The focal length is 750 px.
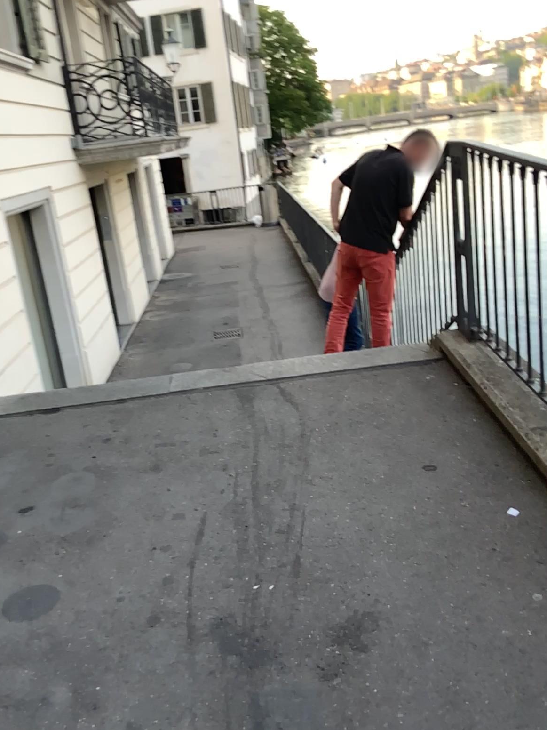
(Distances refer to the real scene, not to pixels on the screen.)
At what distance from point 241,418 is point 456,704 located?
6.41 feet

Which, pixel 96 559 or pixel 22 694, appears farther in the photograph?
pixel 96 559

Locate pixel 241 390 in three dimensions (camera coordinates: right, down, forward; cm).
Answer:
(-17, 14, 405)

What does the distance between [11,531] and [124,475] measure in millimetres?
537

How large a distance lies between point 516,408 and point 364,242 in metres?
2.10

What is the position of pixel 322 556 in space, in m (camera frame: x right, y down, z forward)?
(0.16, 0.65, 2.54)

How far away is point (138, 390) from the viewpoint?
13.7ft

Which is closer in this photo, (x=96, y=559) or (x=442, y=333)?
(x=96, y=559)

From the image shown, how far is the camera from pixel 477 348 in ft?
12.1

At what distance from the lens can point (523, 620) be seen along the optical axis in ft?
7.16

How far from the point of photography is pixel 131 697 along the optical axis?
2.03 m

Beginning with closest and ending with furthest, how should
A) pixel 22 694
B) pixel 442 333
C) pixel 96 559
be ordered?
pixel 22 694, pixel 96 559, pixel 442 333

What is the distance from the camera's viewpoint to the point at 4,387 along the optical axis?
467 cm

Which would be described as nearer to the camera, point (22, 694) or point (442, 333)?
point (22, 694)

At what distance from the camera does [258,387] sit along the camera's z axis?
160 inches

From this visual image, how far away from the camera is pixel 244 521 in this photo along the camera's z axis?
279 centimetres

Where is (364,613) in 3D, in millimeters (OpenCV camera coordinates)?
(273, 742, 2267)

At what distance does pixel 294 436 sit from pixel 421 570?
1.11m

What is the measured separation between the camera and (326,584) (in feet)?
7.89

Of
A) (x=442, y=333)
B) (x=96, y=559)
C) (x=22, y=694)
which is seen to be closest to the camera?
(x=22, y=694)

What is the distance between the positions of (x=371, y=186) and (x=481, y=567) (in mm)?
3052

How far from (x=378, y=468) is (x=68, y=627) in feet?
4.43

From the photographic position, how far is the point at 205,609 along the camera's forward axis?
2.35 meters
